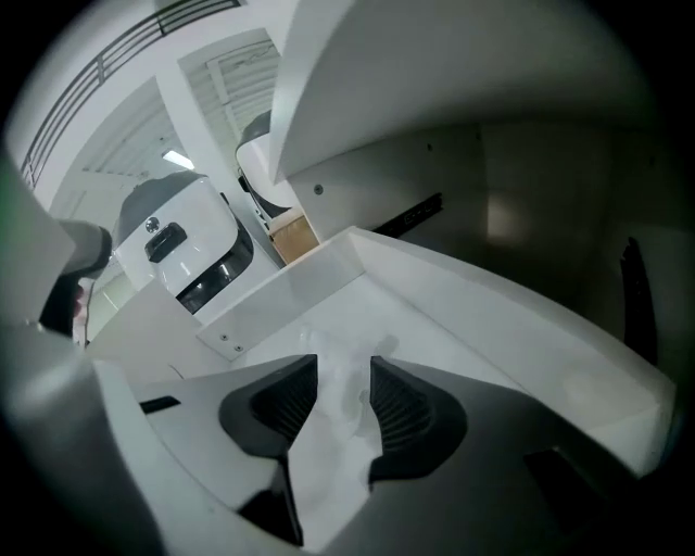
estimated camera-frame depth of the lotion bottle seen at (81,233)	not in frame
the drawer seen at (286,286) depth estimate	23 cm
